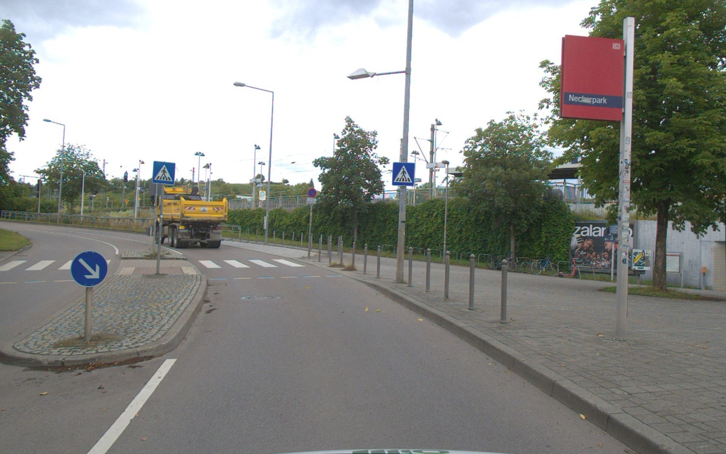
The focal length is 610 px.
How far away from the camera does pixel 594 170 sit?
19175 mm

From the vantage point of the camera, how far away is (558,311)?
1080cm

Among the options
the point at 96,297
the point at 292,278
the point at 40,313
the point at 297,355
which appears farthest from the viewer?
the point at 292,278

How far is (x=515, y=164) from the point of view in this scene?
35.8m

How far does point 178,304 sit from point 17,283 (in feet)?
27.0

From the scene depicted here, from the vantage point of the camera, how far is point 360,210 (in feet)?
143

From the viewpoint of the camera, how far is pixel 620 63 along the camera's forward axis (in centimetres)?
790

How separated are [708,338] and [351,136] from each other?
37468mm

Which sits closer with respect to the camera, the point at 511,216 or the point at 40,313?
the point at 40,313

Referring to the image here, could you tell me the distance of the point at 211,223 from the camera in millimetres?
33687

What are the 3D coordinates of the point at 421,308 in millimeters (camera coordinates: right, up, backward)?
(956, -1469, -11057)

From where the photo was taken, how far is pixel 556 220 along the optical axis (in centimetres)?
3680

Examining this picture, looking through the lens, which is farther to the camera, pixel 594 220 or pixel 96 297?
pixel 594 220

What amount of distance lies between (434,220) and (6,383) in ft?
122

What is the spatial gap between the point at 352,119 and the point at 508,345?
38060 millimetres

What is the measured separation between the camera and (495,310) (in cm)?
1050

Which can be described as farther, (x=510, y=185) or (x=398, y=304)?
(x=510, y=185)

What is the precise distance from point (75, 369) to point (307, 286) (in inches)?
357

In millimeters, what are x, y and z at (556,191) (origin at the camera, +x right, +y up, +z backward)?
(11560, 1896, -37702)

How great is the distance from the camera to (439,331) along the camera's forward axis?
9.15 m

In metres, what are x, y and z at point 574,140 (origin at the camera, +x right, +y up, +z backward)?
(6.56, 2.53, -19.49)

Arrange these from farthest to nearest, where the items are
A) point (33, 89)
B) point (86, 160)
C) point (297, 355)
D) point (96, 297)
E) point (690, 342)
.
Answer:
point (86, 160), point (33, 89), point (96, 297), point (690, 342), point (297, 355)

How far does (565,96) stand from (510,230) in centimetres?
3157
